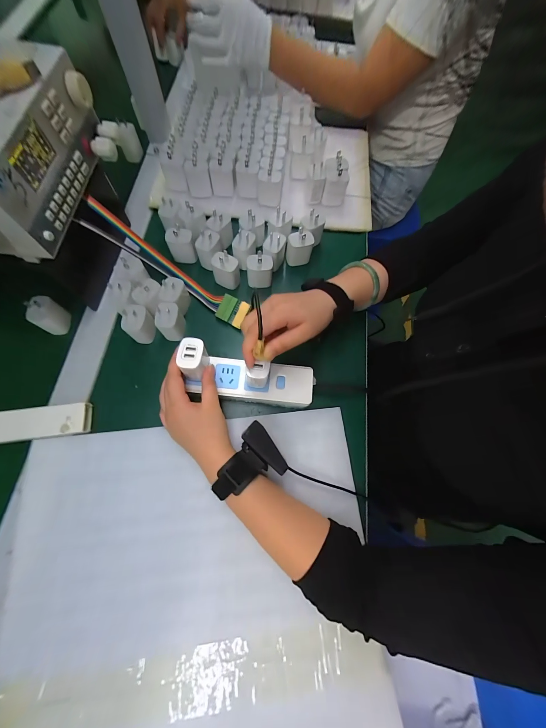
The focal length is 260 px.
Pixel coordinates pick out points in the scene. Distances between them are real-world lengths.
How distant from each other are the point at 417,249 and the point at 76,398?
555 mm

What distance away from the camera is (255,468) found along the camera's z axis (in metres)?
0.31

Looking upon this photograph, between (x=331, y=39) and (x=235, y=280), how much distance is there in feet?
2.28

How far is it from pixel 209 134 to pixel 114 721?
0.79 meters

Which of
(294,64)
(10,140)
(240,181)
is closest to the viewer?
(10,140)

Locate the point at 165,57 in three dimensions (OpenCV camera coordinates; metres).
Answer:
(-0.260, -0.739, 0.627)

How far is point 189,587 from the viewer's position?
0.30m

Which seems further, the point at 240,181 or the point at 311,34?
the point at 311,34

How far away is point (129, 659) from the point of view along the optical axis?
0.913ft

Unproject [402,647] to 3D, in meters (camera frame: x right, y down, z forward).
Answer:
(0.113, 0.248, 0.227)

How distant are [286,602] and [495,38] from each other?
99.1 centimetres

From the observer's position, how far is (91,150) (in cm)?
33.3

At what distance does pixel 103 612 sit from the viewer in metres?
0.29

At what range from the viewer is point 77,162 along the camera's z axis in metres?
0.32

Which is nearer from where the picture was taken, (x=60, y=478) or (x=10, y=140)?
(x=10, y=140)

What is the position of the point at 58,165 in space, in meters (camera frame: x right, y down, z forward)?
(-0.242, -0.225, 0.293)

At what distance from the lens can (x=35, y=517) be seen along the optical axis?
1.044ft

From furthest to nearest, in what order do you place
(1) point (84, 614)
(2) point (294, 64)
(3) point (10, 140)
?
(2) point (294, 64)
(1) point (84, 614)
(3) point (10, 140)

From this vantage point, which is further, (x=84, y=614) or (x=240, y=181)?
(x=240, y=181)

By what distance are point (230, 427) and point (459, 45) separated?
0.78 meters

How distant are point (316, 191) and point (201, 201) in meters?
0.21

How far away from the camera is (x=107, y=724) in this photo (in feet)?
0.85

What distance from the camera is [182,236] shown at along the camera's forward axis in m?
0.41
